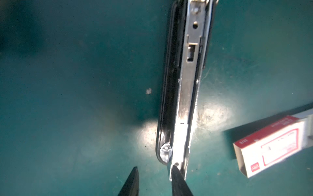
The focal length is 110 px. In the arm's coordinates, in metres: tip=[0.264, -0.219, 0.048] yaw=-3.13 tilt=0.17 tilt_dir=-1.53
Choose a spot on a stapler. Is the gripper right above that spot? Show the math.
Stapler: at (187, 95)
Going straight down, the gripper lands at: (154, 139)
Error right in the picture ≈ 0.028 m
Error up in the picture ≈ 0.057 m
Picture right, in the arm's axes = (cos(yaw), sin(yaw)) = (cos(-3.13), sin(-3.13)) = (-1.000, -0.012)
Picture up, in the arm's axes = (-sin(yaw), cos(yaw)) = (0.012, -1.000)
Move = error right × picture right + error up × picture up = 0.028 × (-1.000, -0.012) + 0.057 × (0.012, -1.000) = (-0.027, -0.057) m
New position = tip + move = (0.264, -0.219) + (-0.027, -0.057) = (0.237, -0.276) m
Length of the move = √((-0.027)² + (-0.057)²) = 0.063 m
Lined up (within 0.02 m)? 0.063 ≥ 0.02, so no
